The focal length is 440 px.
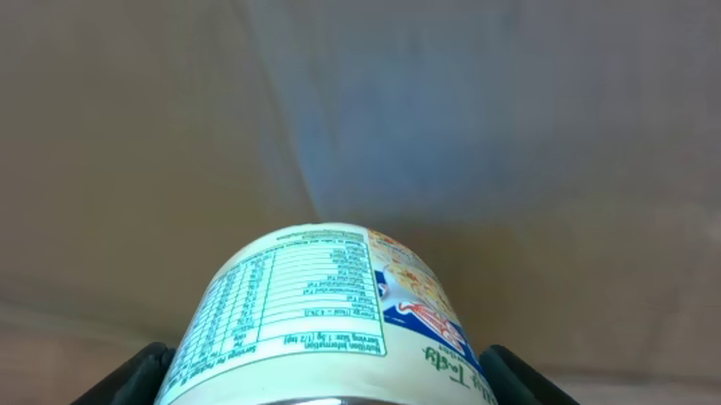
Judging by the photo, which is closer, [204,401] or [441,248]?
[204,401]

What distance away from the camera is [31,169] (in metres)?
0.210

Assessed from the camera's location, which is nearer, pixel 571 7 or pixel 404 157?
pixel 571 7

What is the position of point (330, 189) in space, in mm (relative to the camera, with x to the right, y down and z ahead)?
(-12, -5, 178)

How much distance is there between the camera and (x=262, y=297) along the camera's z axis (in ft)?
0.262

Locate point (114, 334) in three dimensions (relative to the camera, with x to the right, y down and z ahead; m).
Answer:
(-0.184, 0.099, 0.314)

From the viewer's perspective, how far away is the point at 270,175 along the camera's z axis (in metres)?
0.179

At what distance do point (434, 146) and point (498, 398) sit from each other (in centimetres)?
9.4

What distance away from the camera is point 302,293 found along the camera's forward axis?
78 mm

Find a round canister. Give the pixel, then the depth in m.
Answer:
[329, 331], 0.070 m

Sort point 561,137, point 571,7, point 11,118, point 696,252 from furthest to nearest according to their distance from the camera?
point 11,118 → point 696,252 → point 561,137 → point 571,7

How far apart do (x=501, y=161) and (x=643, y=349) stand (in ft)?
0.439

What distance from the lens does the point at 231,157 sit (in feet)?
0.578

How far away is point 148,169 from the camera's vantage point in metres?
0.192

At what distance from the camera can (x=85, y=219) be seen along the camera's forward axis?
0.232 m

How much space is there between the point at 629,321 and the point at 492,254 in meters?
0.073

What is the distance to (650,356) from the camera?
214mm

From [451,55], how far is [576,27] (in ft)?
0.107
